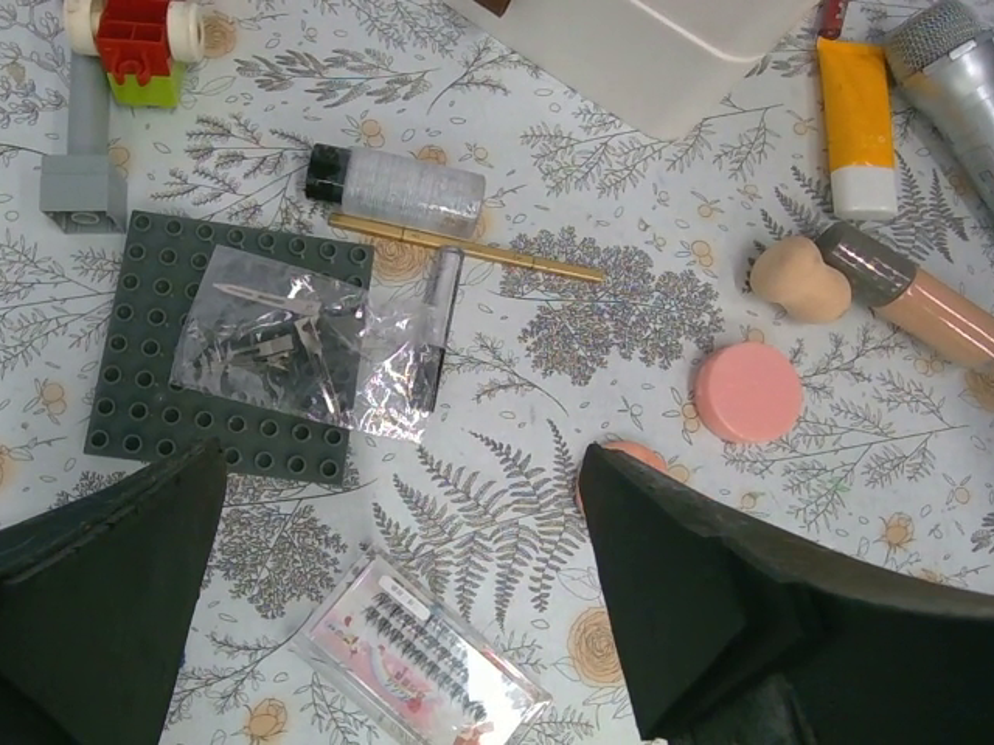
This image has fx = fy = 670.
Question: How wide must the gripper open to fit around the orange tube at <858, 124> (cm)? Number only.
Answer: 4

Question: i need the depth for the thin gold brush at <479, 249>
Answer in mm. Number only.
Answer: 368

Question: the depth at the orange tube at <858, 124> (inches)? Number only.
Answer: 15

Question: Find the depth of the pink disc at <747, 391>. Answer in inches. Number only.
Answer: 14

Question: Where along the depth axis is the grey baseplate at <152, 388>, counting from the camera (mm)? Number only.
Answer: 327

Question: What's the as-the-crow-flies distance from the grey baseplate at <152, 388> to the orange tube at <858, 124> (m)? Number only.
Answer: 0.43

